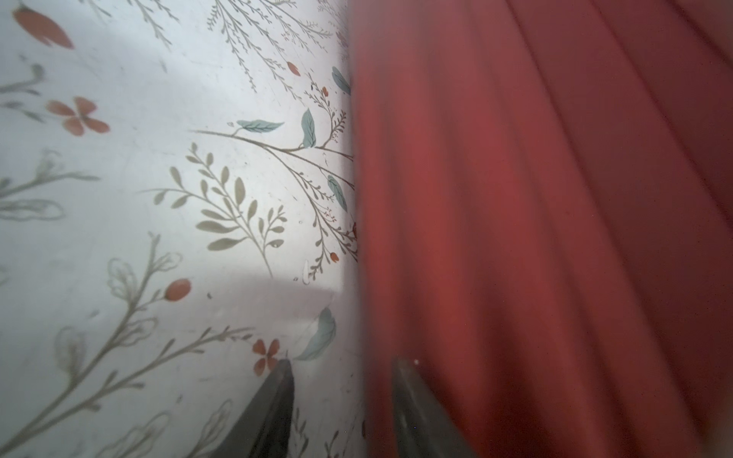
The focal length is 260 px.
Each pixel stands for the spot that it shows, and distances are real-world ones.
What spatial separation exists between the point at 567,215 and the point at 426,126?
6.4 centimetres

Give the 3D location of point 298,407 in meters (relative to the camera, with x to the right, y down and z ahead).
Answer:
(-0.019, 0.063, 0.096)

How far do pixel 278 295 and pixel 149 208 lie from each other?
54 millimetres

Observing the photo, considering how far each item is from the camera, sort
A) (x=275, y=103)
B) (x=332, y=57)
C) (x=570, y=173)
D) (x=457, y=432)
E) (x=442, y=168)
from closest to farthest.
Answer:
(x=457, y=432) < (x=570, y=173) < (x=442, y=168) < (x=275, y=103) < (x=332, y=57)

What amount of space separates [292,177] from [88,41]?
0.279 ft

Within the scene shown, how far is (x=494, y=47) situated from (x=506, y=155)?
4.9cm

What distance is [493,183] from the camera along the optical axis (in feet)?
0.307

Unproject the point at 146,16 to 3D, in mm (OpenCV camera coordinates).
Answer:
(-86, -84, 108)

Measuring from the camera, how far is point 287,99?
149 mm

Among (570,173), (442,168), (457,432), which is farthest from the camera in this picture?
(442,168)

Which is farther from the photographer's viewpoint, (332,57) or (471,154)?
(332,57)

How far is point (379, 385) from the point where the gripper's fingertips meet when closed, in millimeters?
18

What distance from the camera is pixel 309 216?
5.25 inches

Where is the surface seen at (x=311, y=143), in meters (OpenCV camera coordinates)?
(-0.022, -0.047, 0.152)

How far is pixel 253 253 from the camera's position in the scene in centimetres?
10.6

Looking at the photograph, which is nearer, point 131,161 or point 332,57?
point 131,161

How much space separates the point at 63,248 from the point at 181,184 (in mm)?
37

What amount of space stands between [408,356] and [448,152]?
0.259 ft

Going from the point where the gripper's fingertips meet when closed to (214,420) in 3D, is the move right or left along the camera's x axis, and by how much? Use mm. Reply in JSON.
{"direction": "left", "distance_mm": 40}

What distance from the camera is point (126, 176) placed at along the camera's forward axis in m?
0.085

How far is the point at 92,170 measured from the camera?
0.263 ft

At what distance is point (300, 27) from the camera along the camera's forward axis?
0.179m

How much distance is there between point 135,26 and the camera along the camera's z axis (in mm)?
104

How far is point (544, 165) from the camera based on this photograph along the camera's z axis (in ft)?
0.282

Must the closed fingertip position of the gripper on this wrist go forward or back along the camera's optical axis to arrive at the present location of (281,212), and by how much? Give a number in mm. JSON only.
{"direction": "forward", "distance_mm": 27}

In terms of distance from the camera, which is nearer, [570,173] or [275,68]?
[570,173]

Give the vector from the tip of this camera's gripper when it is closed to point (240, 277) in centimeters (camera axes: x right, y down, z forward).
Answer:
(-4.2, -3.2, 0.4)
